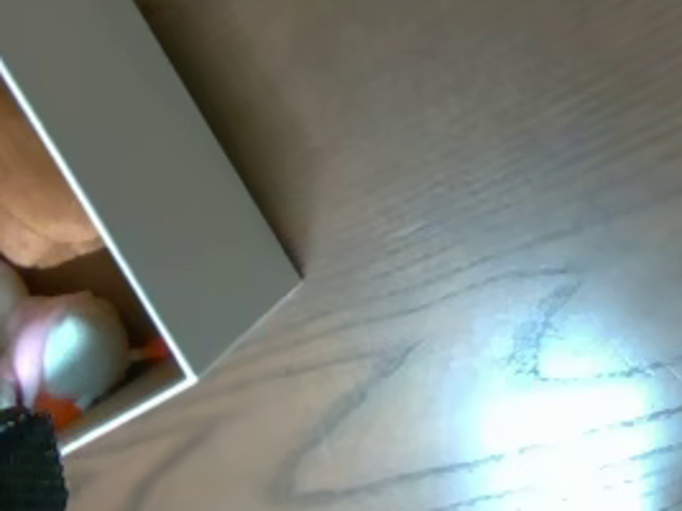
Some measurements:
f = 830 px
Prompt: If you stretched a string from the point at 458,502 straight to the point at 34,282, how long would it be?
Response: 23.2 cm.

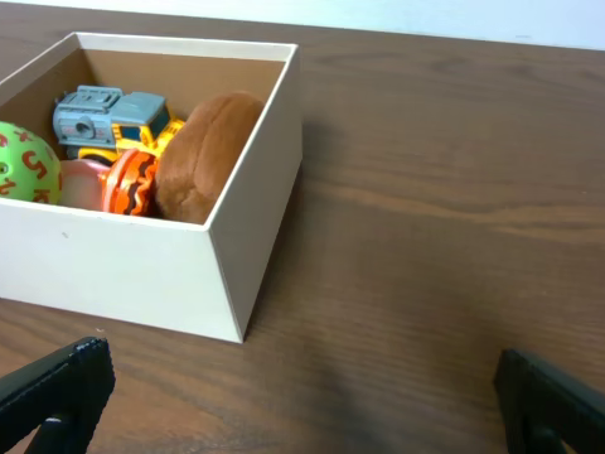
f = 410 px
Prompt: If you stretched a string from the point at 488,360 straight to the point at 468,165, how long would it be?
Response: 18.2 cm.

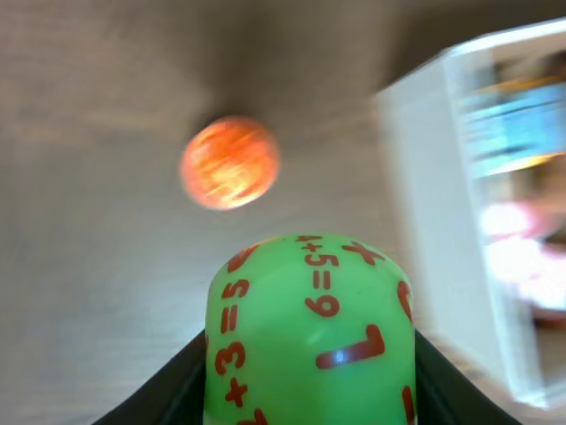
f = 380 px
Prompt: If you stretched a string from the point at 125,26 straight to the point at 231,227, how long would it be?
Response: 14.1 cm.

